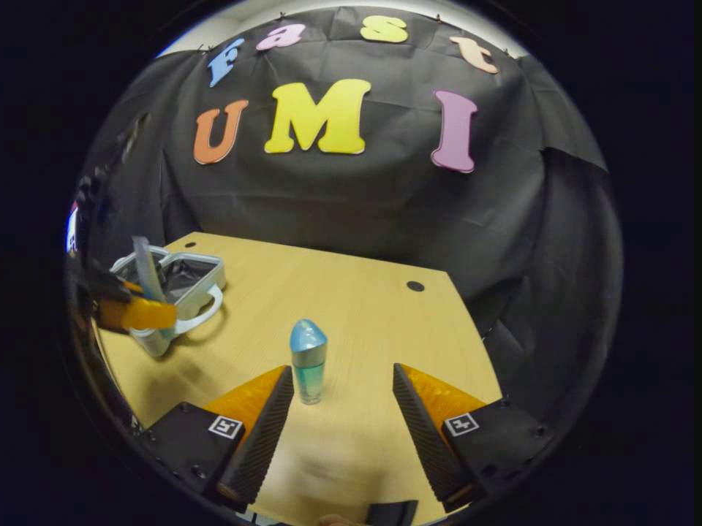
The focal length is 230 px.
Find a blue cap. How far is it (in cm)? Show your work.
Location: (308, 339)
Opposite edges: (290, 342), (327, 342)
Span in pixels = 327 - 290 = 37 px
Physical span ≈ 3.7 cm
Depth = focal length · physical span / span in pixels = 230 · 3.7 / 37 = 23.0 cm
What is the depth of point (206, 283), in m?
0.418
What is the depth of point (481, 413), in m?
0.064
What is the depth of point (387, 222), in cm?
72.1
